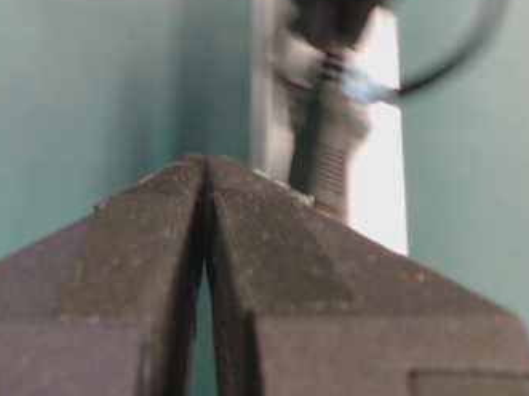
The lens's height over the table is 24 cm.
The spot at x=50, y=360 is 17 cm above the table.
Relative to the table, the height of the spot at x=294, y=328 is 17 cm.
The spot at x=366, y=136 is 3 cm above the table.
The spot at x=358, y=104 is 5 cm above the table.
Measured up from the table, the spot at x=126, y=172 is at 0 cm.
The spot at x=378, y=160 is 3 cm above the table.
